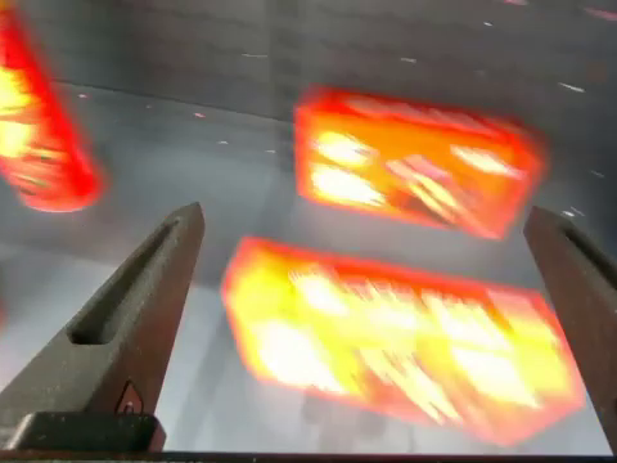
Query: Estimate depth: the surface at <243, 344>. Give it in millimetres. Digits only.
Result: 328
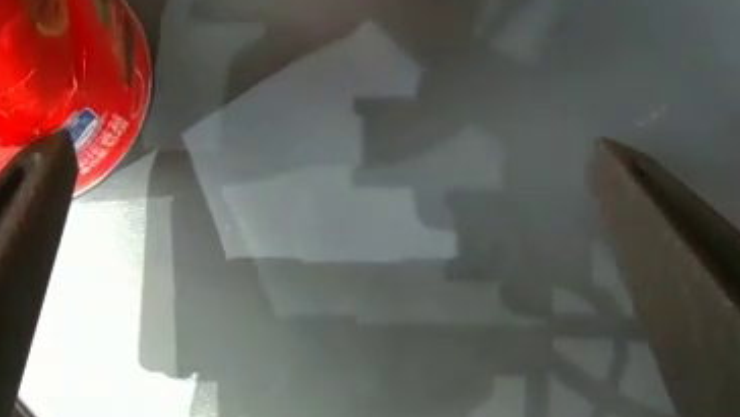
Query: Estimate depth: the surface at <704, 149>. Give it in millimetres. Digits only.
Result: 202
